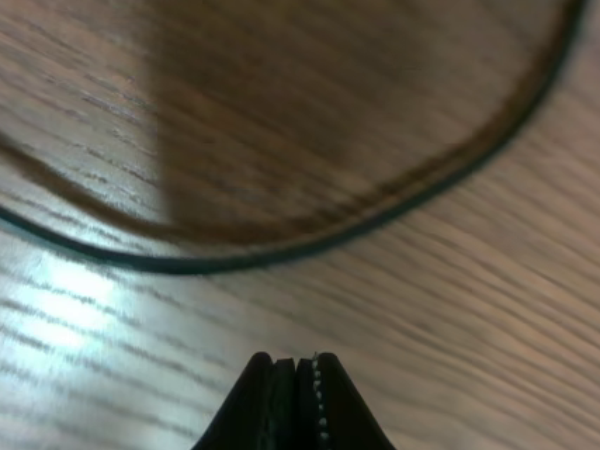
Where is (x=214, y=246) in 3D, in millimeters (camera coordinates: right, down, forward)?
(-23, 6, 124)

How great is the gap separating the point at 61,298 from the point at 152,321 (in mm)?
25

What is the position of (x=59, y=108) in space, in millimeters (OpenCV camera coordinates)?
(-57, -27, 106)

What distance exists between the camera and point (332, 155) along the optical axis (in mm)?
122

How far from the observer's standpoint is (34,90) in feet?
0.340

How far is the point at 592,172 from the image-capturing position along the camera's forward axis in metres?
0.139

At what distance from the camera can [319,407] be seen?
0.073 meters

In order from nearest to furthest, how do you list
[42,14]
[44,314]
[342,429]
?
1. [342,429]
2. [42,14]
3. [44,314]

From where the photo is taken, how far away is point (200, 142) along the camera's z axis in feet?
0.377

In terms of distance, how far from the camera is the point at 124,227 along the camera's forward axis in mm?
118

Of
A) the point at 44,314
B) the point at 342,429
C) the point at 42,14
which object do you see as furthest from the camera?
the point at 44,314

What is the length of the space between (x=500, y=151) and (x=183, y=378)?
11.5 cm

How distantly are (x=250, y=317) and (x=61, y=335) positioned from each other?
52mm

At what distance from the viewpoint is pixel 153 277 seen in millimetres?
124

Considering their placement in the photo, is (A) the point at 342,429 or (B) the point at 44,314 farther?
(B) the point at 44,314

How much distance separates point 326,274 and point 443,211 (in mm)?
39

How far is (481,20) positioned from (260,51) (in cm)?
5.9

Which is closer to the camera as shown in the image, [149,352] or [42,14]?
[42,14]

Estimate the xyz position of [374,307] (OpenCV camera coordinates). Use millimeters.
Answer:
(23, 25, 141)

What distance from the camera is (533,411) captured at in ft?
0.553

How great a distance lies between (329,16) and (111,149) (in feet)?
0.206

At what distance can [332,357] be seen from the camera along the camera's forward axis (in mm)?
90
